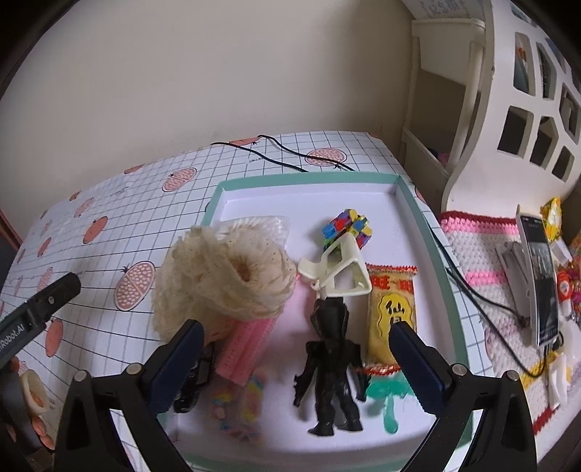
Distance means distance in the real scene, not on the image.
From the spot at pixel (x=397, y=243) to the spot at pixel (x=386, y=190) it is 0.08 m.
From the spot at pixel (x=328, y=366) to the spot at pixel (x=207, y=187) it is 0.30 m.
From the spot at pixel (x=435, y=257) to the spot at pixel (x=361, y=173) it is 0.14 m.
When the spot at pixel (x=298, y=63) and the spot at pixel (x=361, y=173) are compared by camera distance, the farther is the spot at pixel (x=298, y=63).
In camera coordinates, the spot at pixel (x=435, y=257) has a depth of 0.18 m.
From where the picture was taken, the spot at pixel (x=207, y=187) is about 0.32 m away.
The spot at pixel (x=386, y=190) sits 0.26 m from the camera.
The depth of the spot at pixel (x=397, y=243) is 0.22 m.
